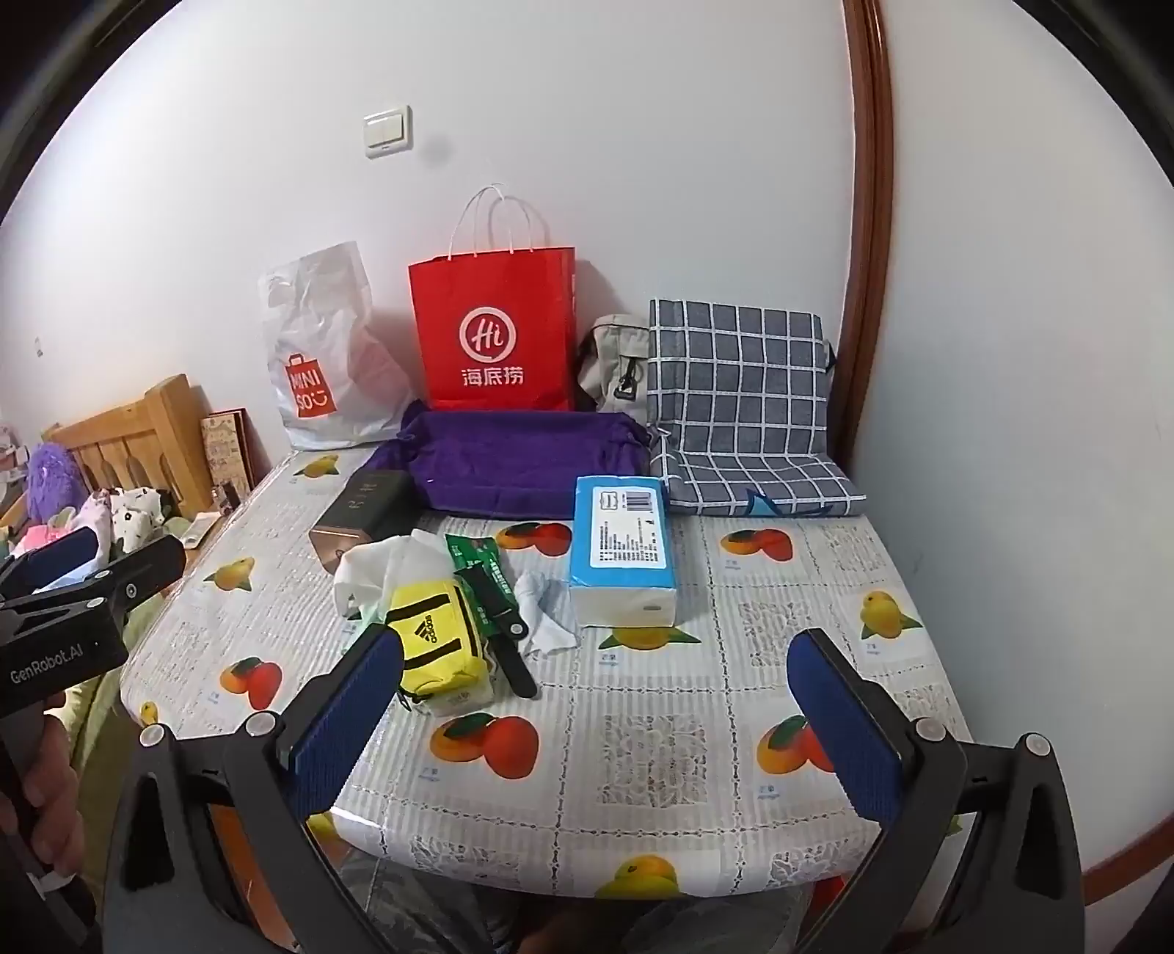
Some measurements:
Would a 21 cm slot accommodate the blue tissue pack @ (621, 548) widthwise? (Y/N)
Y.
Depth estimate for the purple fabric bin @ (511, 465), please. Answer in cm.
60.3 cm.
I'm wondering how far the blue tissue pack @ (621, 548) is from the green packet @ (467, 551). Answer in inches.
6.2 in.
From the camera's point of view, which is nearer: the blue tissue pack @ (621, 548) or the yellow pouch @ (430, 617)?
The yellow pouch.
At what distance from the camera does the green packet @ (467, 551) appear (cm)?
43.8 cm.
